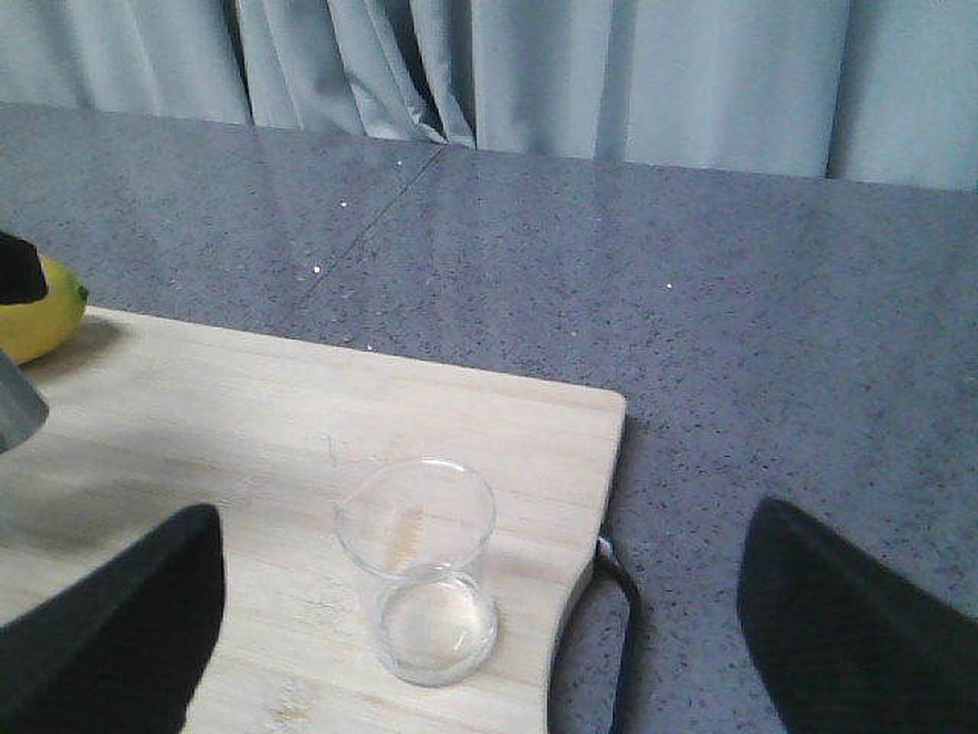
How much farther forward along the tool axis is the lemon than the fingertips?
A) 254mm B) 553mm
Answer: A
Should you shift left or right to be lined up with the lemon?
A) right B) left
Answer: B
